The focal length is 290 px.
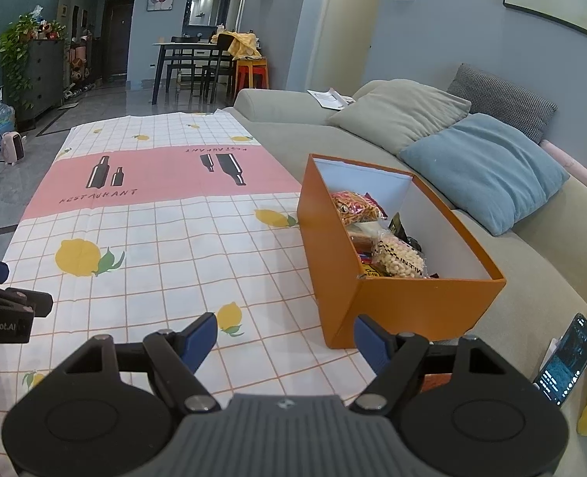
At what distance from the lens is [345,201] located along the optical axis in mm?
440

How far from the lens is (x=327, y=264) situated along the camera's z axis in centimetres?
34.5

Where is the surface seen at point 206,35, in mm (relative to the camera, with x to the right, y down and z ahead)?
(-1489, -3588, 4059)

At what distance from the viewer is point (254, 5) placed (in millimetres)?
2935

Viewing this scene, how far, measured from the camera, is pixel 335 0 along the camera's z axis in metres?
2.085

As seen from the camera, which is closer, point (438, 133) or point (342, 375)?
point (342, 375)

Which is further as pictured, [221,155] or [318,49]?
[318,49]

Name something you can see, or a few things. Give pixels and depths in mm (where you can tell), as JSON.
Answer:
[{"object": "red packet", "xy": [355, 208], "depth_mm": 435}, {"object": "cloth-covered table", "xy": [166, 236], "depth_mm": 424}, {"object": "grey sofa", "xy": [367, 147], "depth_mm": 978}, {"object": "orange box", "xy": [415, 302], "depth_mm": 277}, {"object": "phone", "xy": [567, 360]}]

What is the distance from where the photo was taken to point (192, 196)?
0.530m

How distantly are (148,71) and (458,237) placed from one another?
5147 millimetres

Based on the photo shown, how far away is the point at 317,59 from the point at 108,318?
285.8 cm

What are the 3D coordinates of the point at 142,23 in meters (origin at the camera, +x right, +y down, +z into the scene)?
(-2.399, -3.542, 3.293)

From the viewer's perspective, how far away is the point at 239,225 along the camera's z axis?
0.483 m

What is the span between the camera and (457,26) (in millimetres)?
987

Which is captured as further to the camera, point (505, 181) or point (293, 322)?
point (505, 181)

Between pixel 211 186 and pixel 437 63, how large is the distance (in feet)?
4.412

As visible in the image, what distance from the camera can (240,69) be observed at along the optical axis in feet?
8.545

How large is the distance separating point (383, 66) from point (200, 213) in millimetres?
1638
